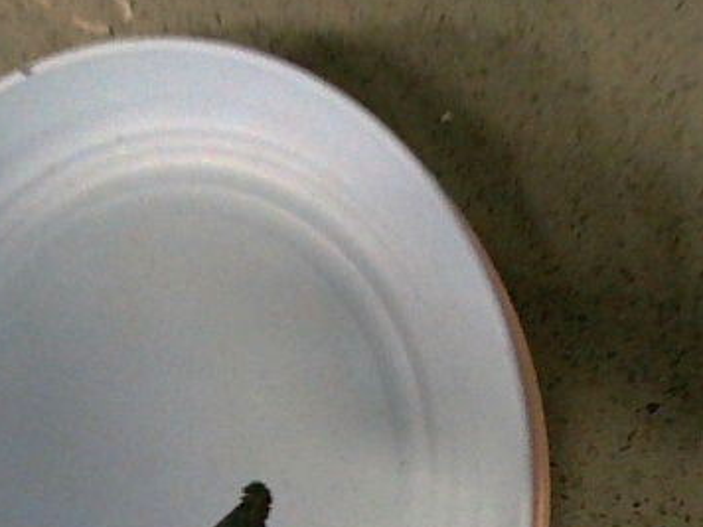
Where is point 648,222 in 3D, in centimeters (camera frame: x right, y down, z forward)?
(7.2, -1.0, 18.8)

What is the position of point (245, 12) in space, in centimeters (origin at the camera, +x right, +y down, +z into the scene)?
(-3.2, -7.6, 25.4)

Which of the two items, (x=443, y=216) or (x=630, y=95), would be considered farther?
(x=630, y=95)

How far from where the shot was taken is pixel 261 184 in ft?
0.700

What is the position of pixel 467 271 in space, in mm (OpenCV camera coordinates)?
(24, 2, 164)

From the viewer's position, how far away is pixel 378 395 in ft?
0.624

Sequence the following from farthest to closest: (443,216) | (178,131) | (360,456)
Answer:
(178,131)
(360,456)
(443,216)

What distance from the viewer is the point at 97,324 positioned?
227mm

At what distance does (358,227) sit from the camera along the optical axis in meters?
0.196

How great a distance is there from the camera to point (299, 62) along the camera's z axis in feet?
0.788

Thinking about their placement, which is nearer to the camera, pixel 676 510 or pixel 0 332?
pixel 676 510

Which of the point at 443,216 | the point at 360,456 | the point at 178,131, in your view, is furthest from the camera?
the point at 178,131

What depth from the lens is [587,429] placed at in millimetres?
180

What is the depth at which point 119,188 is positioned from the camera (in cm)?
22.7

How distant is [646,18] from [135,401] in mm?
169

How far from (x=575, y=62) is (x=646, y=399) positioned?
0.295 feet

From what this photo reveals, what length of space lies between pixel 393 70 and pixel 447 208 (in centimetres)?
7.8

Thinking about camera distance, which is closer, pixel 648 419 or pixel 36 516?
pixel 648 419

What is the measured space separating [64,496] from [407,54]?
156 millimetres

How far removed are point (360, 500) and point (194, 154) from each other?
0.336ft

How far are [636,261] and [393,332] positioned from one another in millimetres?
61

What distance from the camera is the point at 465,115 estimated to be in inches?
8.45

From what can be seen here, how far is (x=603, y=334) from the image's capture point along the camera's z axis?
7.25 inches
